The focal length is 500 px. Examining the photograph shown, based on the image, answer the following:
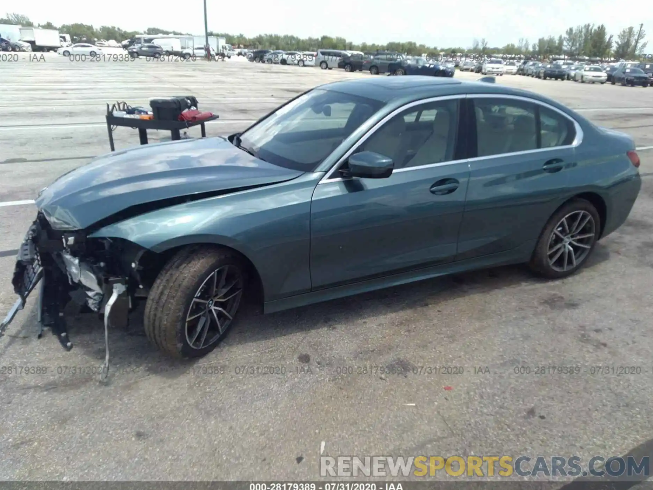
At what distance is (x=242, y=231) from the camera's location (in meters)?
3.03

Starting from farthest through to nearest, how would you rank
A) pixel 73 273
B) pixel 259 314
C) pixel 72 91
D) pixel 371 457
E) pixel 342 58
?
pixel 342 58, pixel 72 91, pixel 259 314, pixel 73 273, pixel 371 457

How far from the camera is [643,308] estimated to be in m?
4.05

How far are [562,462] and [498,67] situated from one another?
50.2 m

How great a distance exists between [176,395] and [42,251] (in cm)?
123

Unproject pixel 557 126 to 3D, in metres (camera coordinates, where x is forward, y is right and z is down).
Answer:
(4.24, 1.95, -1.00)

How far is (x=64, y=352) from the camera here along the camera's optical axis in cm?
325

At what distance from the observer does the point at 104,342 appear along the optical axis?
3.36 meters

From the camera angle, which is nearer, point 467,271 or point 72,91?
point 467,271

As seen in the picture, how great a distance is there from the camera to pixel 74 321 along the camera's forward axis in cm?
355

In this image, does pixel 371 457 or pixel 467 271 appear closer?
pixel 371 457

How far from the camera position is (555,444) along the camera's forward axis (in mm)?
2655

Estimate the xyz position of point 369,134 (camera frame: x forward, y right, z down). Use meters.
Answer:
(3.45, 0.30, -0.76)

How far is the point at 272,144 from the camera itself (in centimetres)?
386

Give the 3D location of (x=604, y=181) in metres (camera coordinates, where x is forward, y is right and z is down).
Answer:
(4.34, 2.40, -0.55)

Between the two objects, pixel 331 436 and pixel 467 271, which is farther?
pixel 467 271

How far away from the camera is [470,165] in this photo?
3.76 meters

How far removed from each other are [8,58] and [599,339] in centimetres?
5027

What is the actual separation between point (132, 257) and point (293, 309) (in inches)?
52.5

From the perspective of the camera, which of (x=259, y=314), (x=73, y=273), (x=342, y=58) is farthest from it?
(x=342, y=58)

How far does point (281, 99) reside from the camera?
701 inches

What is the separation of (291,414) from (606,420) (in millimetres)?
1779

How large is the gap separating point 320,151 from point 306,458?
196cm
